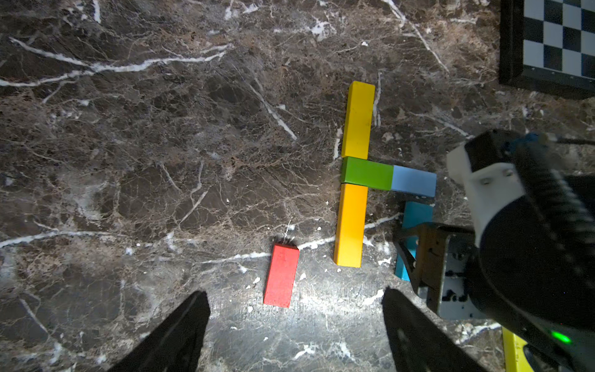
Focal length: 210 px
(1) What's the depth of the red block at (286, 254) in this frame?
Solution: 9 inches
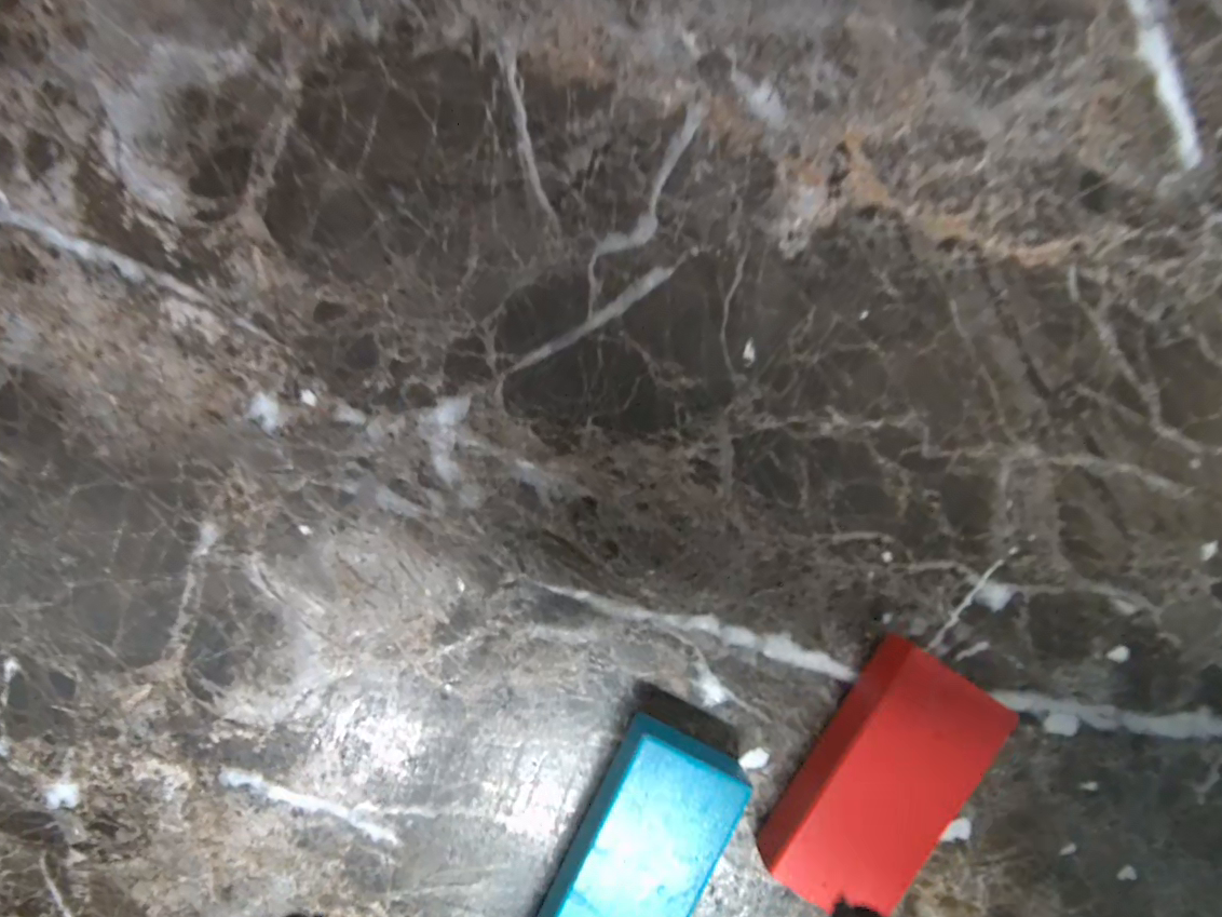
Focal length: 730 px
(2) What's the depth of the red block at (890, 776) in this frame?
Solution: 7 inches
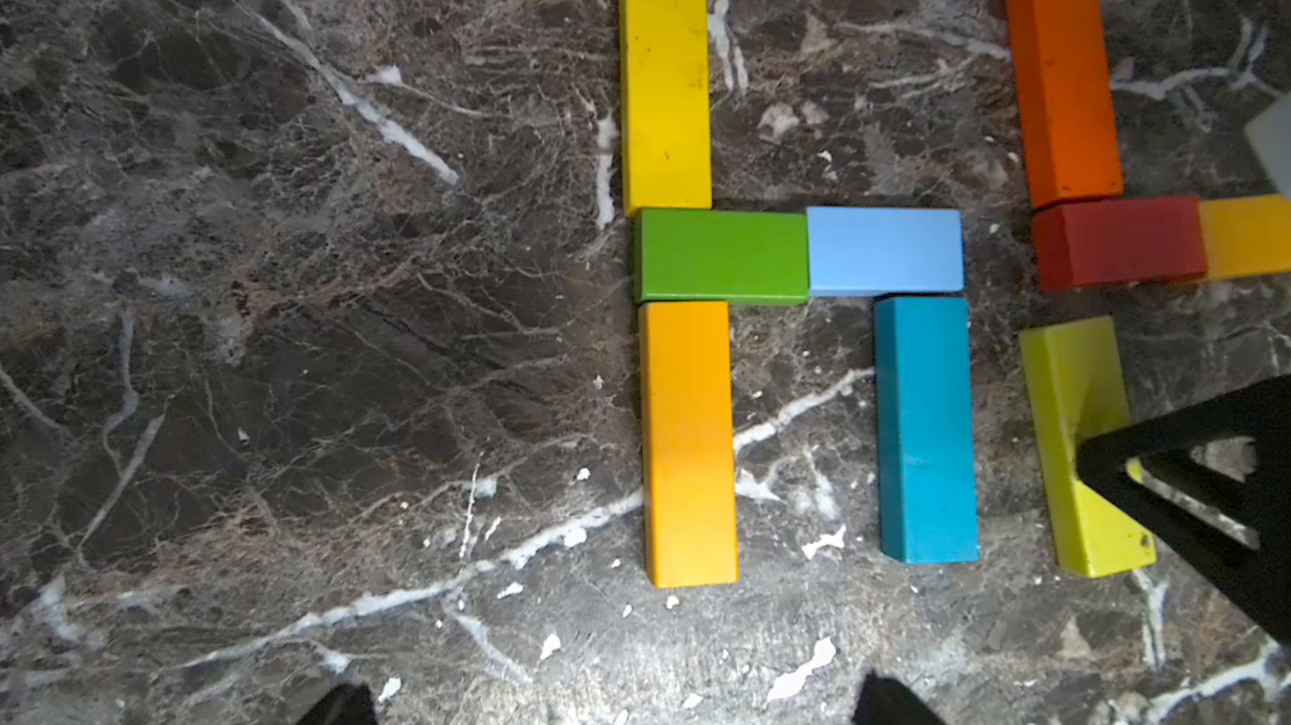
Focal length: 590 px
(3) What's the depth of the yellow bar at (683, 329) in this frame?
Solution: 8 inches
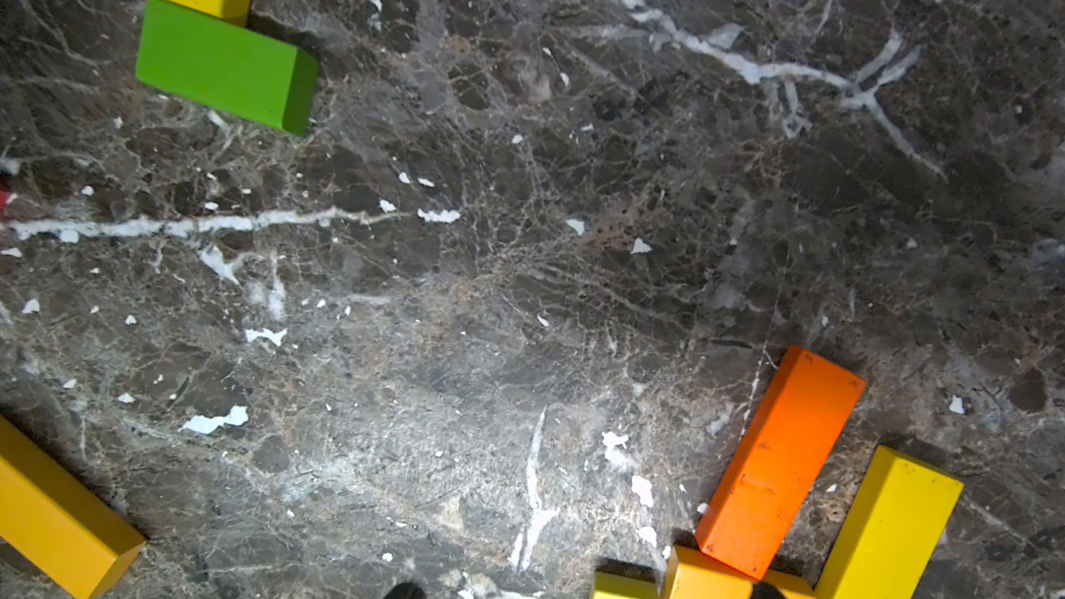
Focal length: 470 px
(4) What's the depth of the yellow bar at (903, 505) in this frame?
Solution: 8 inches
